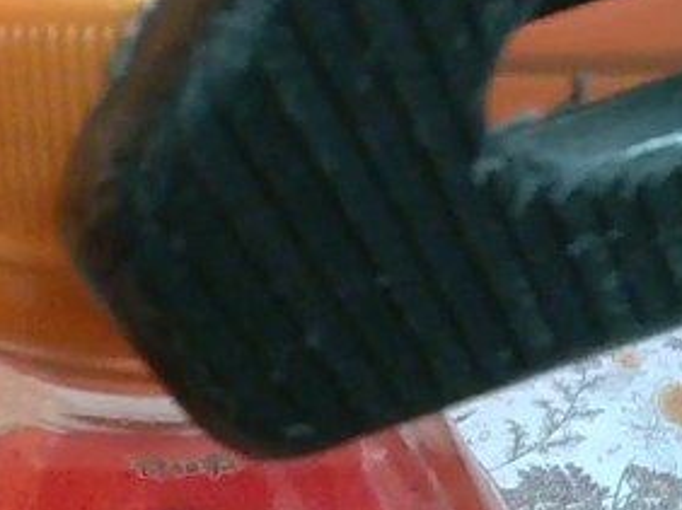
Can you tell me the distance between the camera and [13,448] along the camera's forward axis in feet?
0.209

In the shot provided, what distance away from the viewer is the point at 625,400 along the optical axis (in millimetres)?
507

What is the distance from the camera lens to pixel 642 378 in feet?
1.723

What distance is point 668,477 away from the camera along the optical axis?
1.480ft

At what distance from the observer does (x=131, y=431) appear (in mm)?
63

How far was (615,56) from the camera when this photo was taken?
24.03 inches

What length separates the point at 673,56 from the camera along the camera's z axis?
0.603 meters

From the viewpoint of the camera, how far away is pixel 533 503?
1.427 ft
